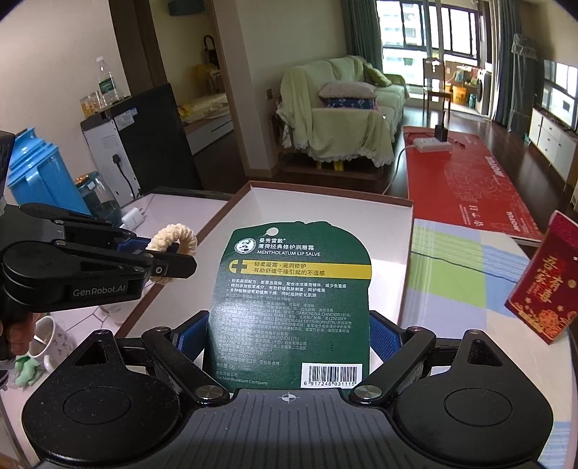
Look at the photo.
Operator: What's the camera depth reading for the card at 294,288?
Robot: 13.5 cm.
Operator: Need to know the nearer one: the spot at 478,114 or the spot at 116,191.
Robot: The spot at 116,191.
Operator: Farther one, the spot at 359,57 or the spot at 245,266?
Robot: The spot at 359,57.
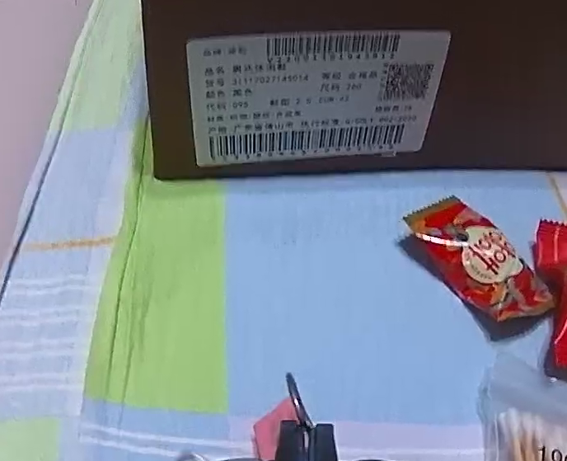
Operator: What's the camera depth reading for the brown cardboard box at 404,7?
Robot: 21.5 cm.
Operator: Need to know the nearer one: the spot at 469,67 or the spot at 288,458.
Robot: The spot at 288,458.
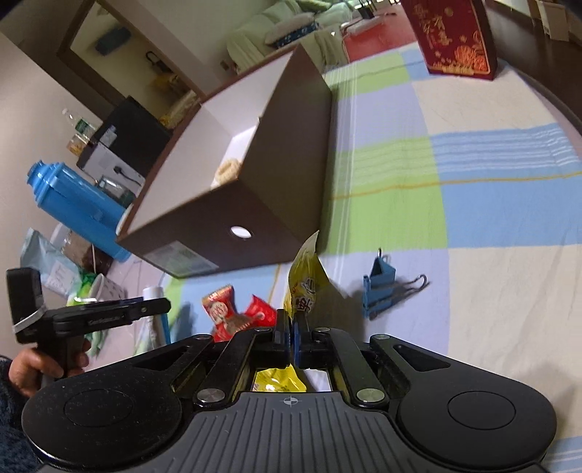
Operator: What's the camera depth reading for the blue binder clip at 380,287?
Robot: 18.7 cm.
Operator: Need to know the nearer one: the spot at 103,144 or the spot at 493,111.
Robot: The spot at 493,111.
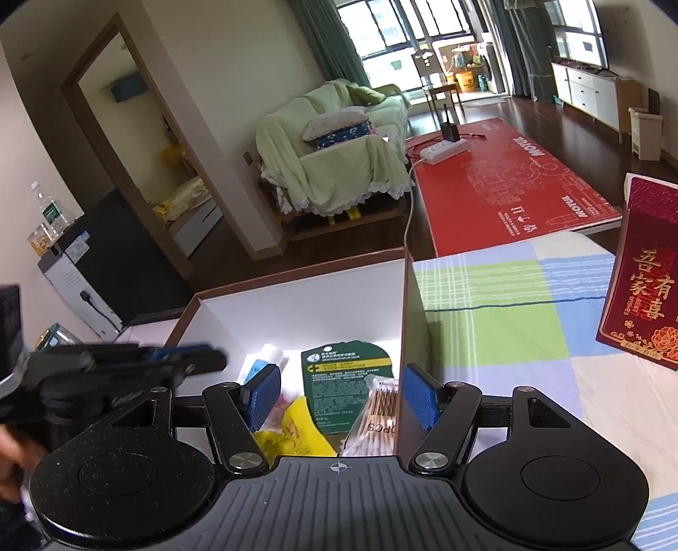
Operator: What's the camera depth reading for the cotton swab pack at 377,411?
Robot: 24.5 cm.
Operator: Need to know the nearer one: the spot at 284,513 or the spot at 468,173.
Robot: The spot at 284,513.
